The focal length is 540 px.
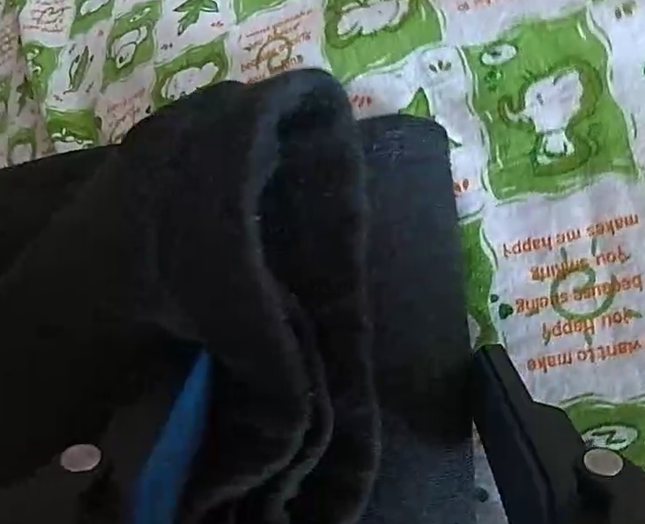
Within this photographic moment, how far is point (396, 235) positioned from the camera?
0.124m

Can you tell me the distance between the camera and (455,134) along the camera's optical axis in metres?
0.138

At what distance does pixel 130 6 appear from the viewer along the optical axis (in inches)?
9.30

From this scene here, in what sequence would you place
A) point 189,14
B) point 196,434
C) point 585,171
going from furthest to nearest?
point 189,14 > point 585,171 > point 196,434

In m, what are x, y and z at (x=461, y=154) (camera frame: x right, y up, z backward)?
(0.036, 0.028, -0.136)

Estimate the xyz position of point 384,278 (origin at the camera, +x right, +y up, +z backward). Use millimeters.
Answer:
(14, -4, -121)

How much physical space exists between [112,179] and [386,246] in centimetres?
7.0

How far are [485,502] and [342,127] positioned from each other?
3.74 inches

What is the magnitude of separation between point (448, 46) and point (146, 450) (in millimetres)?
127

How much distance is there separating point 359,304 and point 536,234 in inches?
1.85

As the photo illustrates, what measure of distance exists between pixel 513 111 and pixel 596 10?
0.038m

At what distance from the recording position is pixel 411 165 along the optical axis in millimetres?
130

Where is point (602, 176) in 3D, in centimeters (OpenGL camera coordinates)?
(6.6, 1.9, -11.6)

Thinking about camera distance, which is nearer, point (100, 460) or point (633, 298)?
point (100, 460)

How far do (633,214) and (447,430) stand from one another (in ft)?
0.213

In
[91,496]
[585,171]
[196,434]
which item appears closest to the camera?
[91,496]

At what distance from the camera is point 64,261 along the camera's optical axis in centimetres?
13.8

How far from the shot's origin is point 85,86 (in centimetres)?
24.0

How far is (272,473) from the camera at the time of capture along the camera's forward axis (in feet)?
0.333

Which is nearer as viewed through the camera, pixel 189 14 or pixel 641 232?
pixel 641 232

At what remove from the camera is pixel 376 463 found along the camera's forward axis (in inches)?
4.24

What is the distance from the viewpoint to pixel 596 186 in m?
0.116

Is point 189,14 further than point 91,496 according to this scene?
Yes
